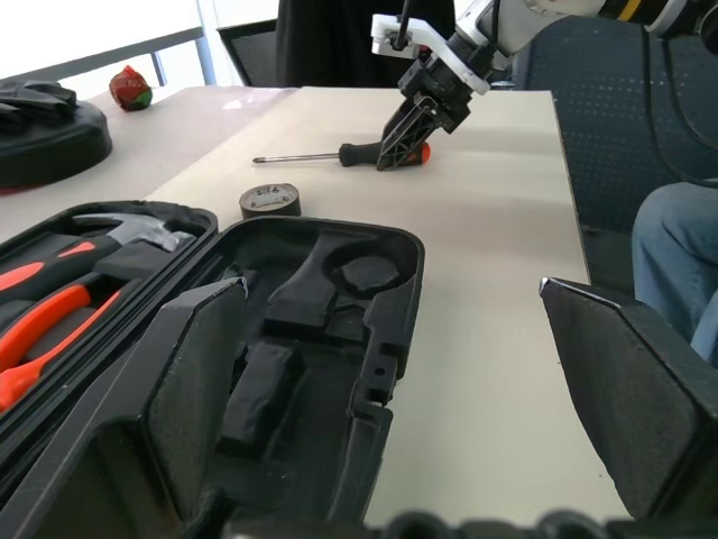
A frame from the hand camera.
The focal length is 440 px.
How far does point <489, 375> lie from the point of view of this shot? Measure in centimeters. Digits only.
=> 22.4
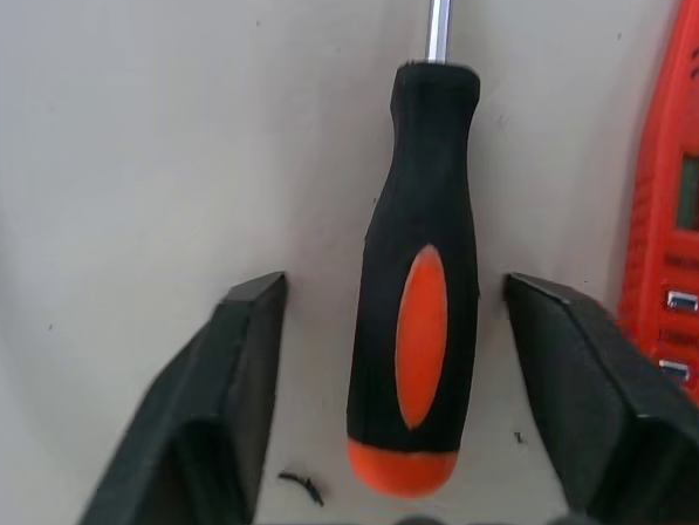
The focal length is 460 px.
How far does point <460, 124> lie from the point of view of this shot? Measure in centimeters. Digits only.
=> 8.6
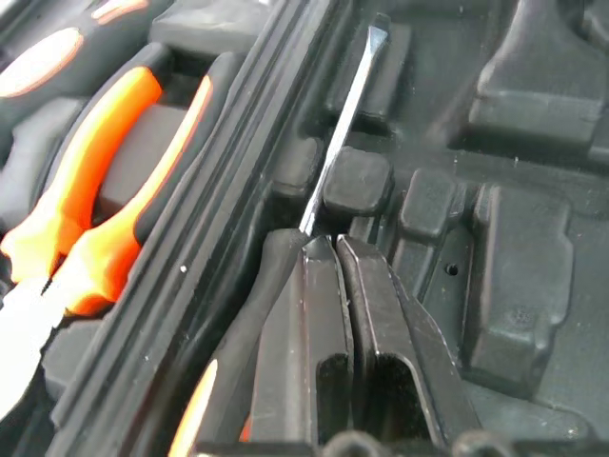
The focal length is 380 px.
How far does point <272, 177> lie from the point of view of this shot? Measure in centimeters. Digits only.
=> 11.6
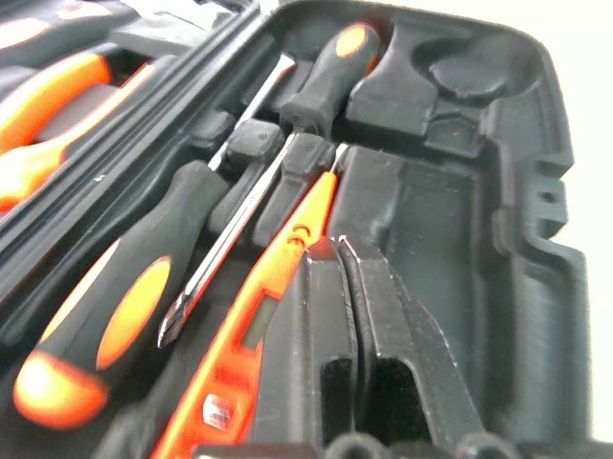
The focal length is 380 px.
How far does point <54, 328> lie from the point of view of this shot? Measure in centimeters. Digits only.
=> 9.2
